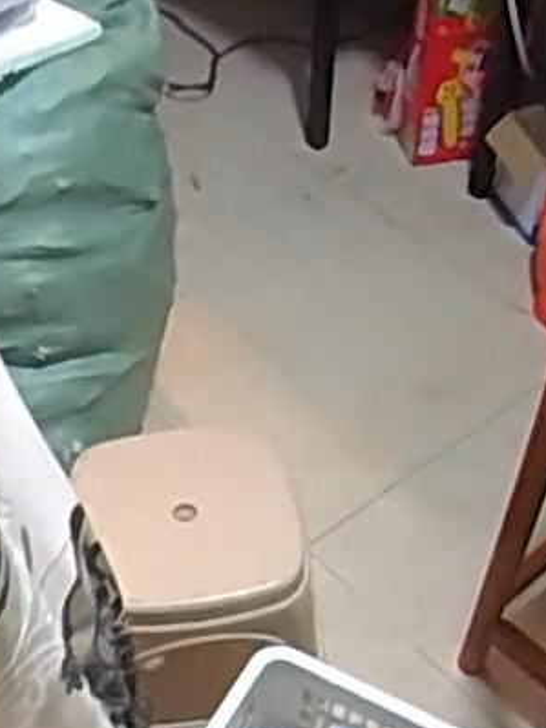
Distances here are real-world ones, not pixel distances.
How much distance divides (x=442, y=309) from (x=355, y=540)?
1.603 feet

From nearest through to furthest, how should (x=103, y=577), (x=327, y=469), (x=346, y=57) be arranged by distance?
(x=103, y=577) < (x=327, y=469) < (x=346, y=57)

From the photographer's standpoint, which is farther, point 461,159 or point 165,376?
point 461,159

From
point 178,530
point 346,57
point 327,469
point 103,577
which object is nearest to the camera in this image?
point 103,577

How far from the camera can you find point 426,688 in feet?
4.289

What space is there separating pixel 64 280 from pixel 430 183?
839mm

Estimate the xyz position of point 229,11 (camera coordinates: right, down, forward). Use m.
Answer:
(-0.084, -0.687, 2.331)

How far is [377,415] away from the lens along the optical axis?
156.7cm

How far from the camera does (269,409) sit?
5.054 feet

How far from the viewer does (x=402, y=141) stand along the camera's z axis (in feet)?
6.682

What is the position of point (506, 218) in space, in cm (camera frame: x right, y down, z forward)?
(38.9, -24.1, 191.2)

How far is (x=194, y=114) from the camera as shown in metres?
2.183

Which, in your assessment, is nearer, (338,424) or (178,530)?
(178,530)

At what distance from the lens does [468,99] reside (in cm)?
201.7

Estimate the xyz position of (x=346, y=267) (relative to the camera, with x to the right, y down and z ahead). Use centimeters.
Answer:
(11.9, -15.5, 186.2)

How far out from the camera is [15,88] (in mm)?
1249

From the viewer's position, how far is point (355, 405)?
1579 mm

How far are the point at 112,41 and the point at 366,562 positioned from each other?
0.680 m

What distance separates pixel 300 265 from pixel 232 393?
1.426 ft

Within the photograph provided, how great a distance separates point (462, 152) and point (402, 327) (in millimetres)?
479

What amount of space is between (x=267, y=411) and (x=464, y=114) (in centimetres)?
79.4

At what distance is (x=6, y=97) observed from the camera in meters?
1.238
